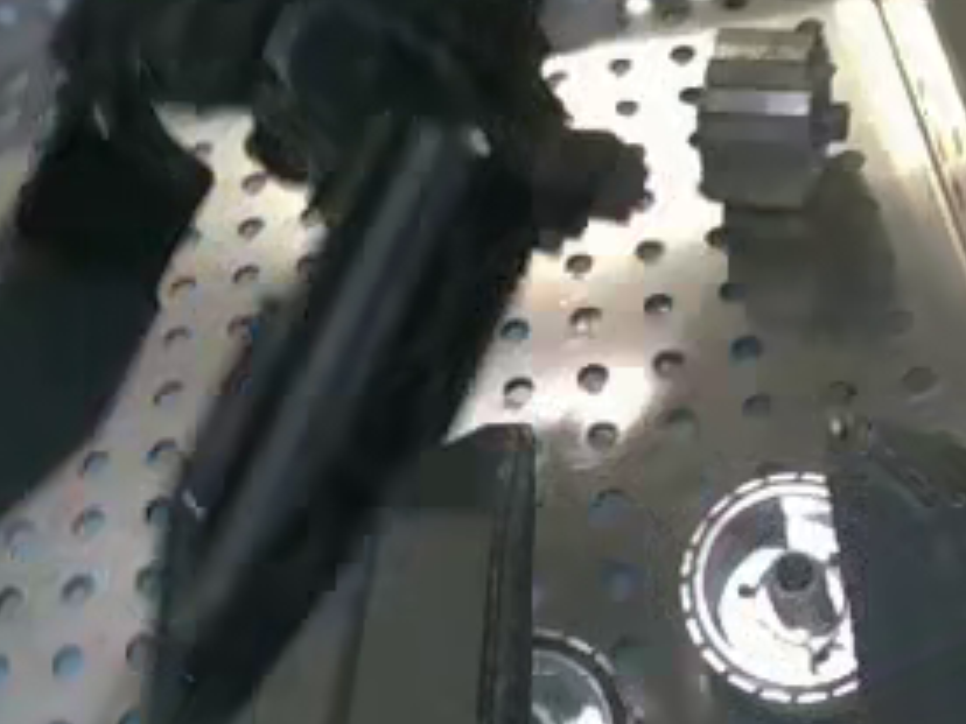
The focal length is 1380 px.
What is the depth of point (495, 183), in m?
0.183
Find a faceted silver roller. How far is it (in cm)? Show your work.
Position in the image: (761, 575)
Edges: (745, 487), (782, 707)
Size in pixels = sqrt((782 - 745)^2 + (707 - 487)^2) = 223 px
Real size ≈ 3.8 cm
Distance from the camera = focal length * real size / size in pixels = 1380 * 3.8 / 223 = 23.5 cm
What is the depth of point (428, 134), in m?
0.179
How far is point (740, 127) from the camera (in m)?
0.293
